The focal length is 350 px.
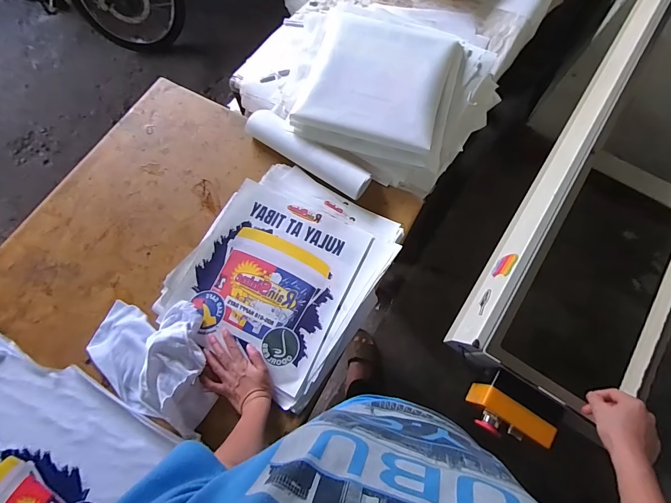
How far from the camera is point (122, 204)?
78.8 centimetres

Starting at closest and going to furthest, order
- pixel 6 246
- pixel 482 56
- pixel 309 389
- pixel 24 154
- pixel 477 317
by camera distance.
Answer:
pixel 477 317, pixel 309 389, pixel 6 246, pixel 482 56, pixel 24 154

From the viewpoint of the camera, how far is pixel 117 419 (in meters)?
0.651

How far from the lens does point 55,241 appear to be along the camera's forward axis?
76.5 centimetres

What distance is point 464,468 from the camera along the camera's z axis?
305mm

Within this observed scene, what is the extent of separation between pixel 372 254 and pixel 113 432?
58.8cm

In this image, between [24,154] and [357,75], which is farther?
[24,154]

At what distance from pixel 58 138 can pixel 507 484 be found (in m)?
2.338

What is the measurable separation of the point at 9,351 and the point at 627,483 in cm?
102.2

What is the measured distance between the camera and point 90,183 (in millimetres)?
813

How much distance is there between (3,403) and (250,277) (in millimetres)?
514

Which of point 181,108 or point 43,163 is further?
point 43,163

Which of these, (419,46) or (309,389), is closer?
(309,389)

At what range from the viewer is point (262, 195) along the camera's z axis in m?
0.779

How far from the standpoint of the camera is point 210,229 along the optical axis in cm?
75.8

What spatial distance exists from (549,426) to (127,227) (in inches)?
34.44

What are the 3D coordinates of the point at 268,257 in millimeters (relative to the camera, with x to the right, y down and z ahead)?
(-140, 13, 737)

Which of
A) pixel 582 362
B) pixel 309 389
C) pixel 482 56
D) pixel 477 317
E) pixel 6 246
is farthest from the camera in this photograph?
pixel 582 362

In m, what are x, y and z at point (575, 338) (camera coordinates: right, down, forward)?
(0.856, 0.311, 1.257)

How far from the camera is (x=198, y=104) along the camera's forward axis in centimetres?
87.5

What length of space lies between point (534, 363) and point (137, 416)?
1.258 meters

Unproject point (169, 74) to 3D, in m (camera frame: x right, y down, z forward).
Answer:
(-0.968, -1.033, 2.057)

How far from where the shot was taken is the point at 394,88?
2.615 ft
